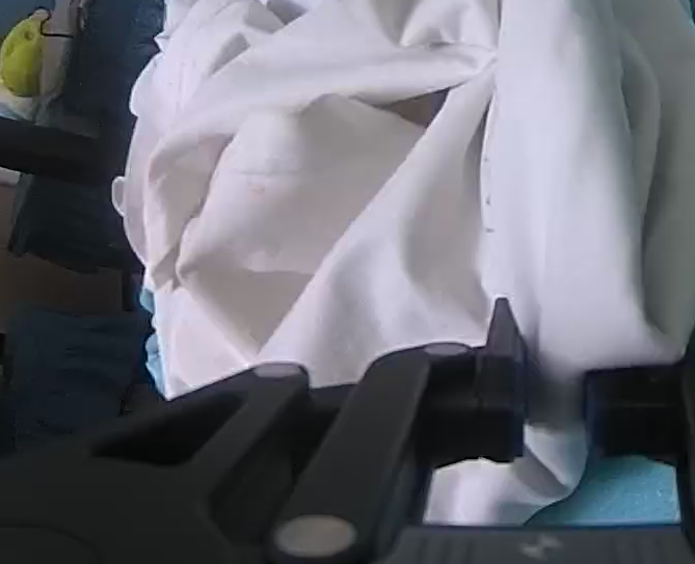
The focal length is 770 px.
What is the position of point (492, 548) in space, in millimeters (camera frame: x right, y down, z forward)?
(11, 22, 60)

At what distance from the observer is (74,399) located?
1.30 metres

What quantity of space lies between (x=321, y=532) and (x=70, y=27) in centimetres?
115.8

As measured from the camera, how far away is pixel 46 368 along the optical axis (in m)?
1.30

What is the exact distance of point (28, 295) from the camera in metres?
1.60

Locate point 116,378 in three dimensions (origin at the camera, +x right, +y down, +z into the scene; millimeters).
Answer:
(-425, 186, 1364)

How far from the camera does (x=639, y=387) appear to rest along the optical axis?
9.1 centimetres

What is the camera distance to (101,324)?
4.540 ft

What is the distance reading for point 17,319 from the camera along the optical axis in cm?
133.9

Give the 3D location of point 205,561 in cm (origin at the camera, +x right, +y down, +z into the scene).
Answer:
(-1.3, 2.3, 6.0)

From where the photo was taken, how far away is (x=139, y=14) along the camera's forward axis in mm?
1099

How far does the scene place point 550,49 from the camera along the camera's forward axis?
13.0 centimetres

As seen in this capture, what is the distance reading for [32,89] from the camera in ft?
4.11
